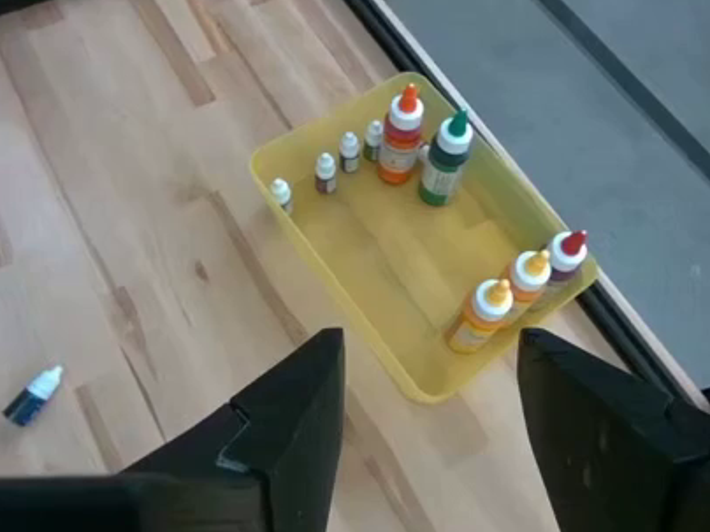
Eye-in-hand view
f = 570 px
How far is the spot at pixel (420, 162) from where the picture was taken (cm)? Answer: 56
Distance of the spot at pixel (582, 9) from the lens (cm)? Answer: 191
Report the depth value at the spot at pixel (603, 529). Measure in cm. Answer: 8
